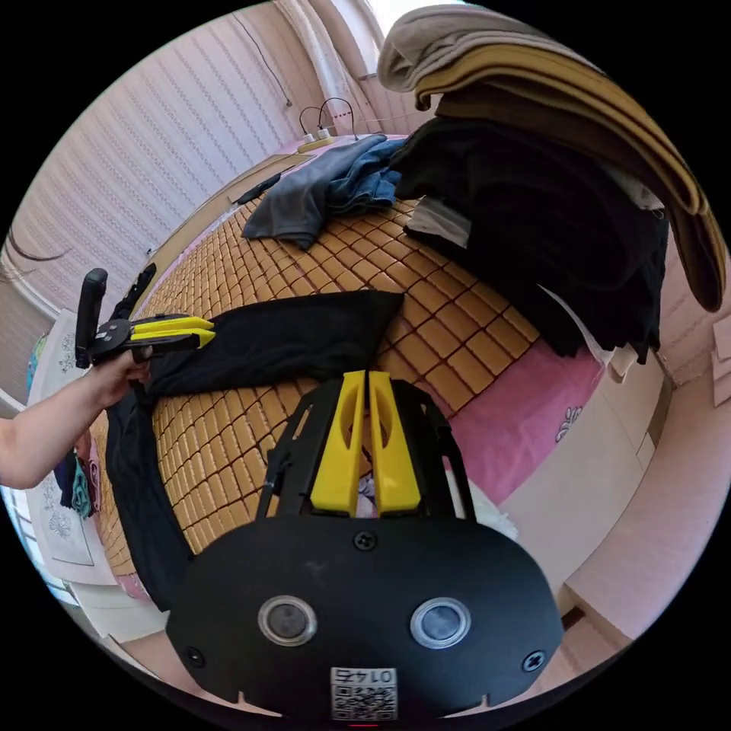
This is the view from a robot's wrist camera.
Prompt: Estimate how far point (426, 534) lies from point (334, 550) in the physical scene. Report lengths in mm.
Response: 23

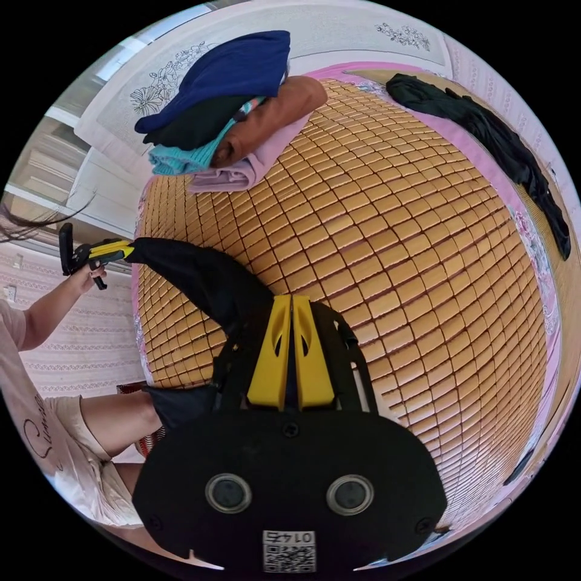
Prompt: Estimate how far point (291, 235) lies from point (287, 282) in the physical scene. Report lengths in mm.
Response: 74

